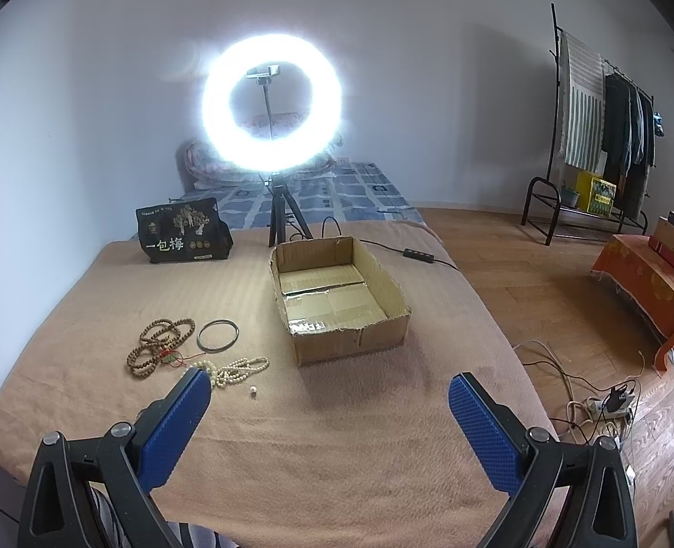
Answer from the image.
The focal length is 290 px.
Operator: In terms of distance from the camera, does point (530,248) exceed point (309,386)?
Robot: Yes.
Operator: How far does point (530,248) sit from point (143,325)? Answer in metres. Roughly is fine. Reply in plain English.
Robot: The distance from point (143,325) to point (530,248) is 1.82 m.
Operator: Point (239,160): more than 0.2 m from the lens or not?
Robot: Yes.
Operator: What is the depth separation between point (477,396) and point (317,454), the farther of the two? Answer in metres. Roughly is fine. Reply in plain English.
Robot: The depth of point (317,454) minus the depth of point (477,396) comes out to 0.18 m.
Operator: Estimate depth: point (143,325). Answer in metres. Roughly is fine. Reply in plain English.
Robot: The estimated depth of point (143,325) from the camera is 0.43 m.
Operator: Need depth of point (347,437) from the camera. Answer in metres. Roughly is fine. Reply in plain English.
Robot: Point (347,437) lies at roughly 0.28 m from the camera.
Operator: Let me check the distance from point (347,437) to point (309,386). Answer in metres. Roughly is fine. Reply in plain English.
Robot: In the real scene, point (347,437) and point (309,386) are separated by 0.09 m, point to point.
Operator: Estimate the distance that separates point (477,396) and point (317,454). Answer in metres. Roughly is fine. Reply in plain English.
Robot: Taking depth into account, point (477,396) and point (317,454) are 0.25 m apart.
